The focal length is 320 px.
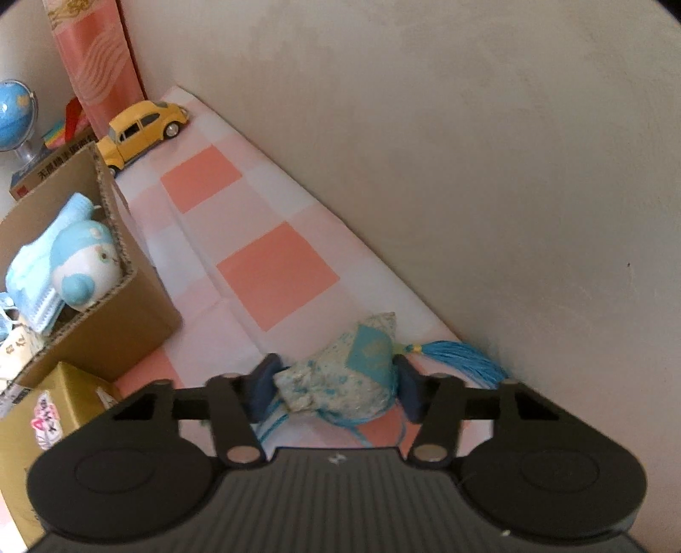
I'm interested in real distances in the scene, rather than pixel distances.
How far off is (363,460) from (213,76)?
31.3 cm

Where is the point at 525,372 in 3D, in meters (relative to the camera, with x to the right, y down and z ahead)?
(0.105, 0.048, 0.149)

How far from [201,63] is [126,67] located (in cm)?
45.4

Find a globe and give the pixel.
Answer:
[15,115]

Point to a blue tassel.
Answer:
(460, 357)

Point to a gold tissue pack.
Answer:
(47, 421)

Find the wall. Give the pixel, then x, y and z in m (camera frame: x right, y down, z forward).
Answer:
(468, 170), at (0.052, -0.046, 0.112)

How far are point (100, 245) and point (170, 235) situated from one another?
0.242 ft

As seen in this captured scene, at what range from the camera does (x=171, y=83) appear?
0.339 metres

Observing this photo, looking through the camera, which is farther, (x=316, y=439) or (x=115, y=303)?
(x=316, y=439)

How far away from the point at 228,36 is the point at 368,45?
14.3 centimetres

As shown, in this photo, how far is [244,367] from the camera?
0.162 meters

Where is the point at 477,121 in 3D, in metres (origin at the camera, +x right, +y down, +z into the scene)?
(0.050, -0.059, 0.094)

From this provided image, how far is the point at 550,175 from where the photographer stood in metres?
0.084

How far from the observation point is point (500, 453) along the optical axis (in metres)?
0.055

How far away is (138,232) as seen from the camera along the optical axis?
0.190 meters

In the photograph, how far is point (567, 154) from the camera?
0.074 meters

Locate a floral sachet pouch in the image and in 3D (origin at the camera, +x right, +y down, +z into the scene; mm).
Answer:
(341, 378), at (2, 42, 140)

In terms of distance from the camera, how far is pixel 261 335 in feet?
0.560

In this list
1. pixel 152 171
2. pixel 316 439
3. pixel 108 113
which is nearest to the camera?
pixel 316 439

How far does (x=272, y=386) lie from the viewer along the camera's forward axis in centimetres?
13.4

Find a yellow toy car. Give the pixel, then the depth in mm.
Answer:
(141,127), 221 mm

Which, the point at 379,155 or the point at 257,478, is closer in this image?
the point at 257,478
